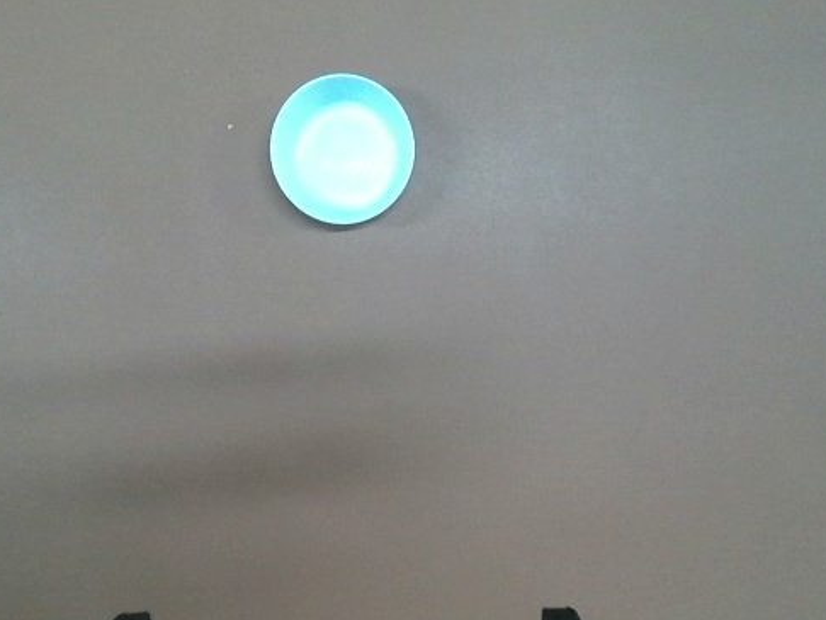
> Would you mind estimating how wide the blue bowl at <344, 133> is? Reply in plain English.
Width-wise, the blue bowl at <344, 133> comes in at 4.8 inches.
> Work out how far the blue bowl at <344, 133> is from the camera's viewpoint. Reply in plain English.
The depth of the blue bowl at <344, 133> is 22.7 inches.
